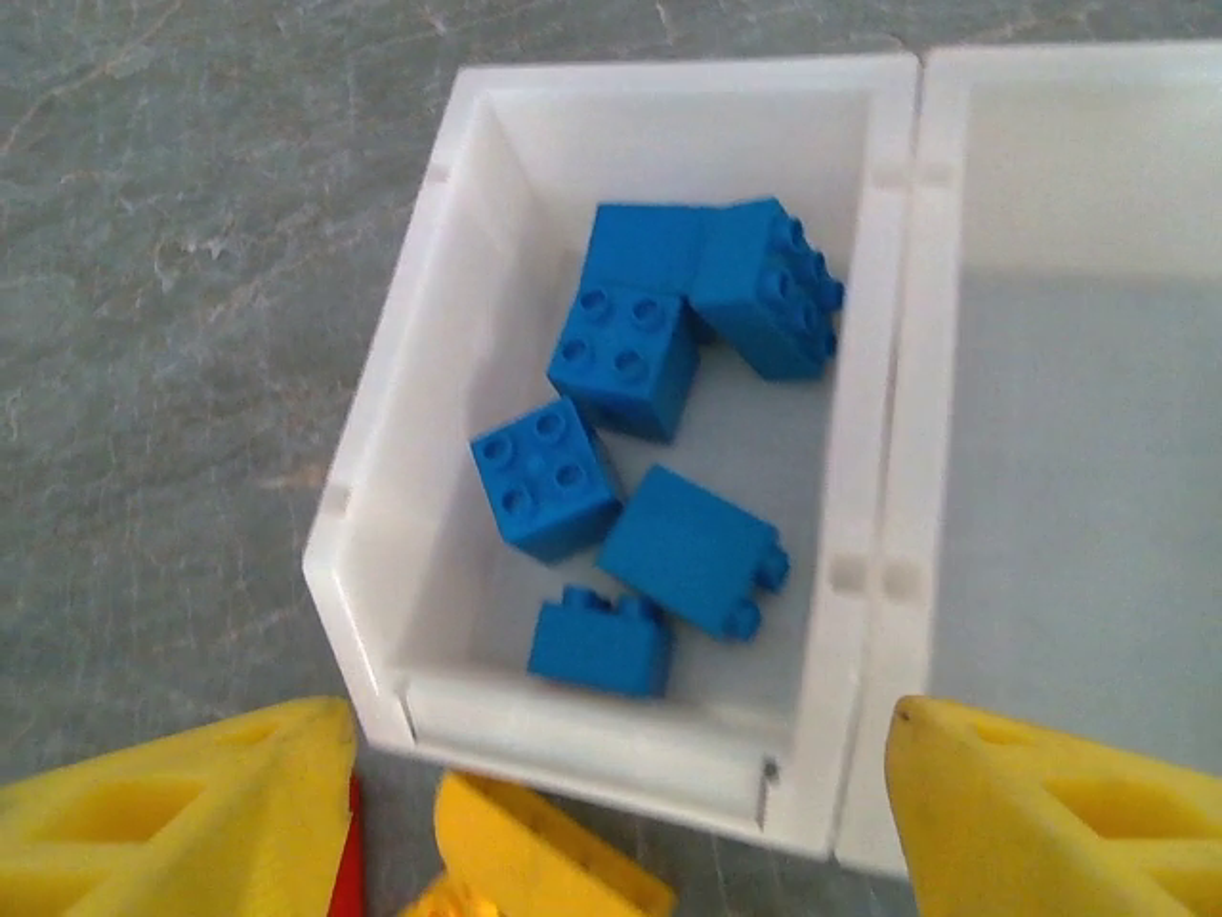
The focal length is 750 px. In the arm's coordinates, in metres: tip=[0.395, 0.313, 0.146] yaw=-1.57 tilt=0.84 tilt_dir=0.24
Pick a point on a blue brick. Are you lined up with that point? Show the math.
Blue brick: at (680, 545)
Spot straight below the gripper: (713, 732)
Error right in the image ~ -0.007 m
Error up in the image ~ 0.045 m
Image right, in the arm's axes = (cos(yaw), sin(yaw)) = (cos(-1.57), sin(-1.57)) = (0.001, -1.000)
Image up, in the arm's axes = (-sin(yaw), cos(yaw)) = (1.000, 0.001)
Move = error right * image right + error up * image up = -0.007 * (0.001, -1.000) + 0.045 * (1.000, 0.001) = (0.045, 0.007) m
Target = tip + move = (0.395, 0.313) + (0.045, 0.007) = (0.440, 0.320) m
Distance to move = sqrt(0.045**2 + 0.007**2) = 0.046 m
Lined up (within 0.02 m)? 0.046 >= 0.02, so no
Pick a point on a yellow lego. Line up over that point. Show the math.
Yellow lego: at (510, 845)
Spot straight below the gripper: (713, 732)
Error right in the image ~ -0.052 m
Error up in the image ~ -0.027 m
Image right, in the arm's axes = (cos(yaw), sin(yaw)) = (cos(-1.57), sin(-1.57)) = (0.001, -1.000)
Image up, in the arm's axes = (-sin(yaw), cos(yaw)) = (1.000, 0.001)
Move = error right * image right + error up * image up = -0.052 * (0.001, -1.000) + (-0.027) * (1.000, 0.001) = (-0.027, 0.052) m
Target = tip + move = (0.395, 0.313) + (-0.027, 0.052) = (0.368, 0.365) m
Distance to move = sqrt((-0.027)**2 + 0.052**2) = 0.059 m
Lined up to begin with (within 0.02 m)? 0.059 >= 0.02, so no
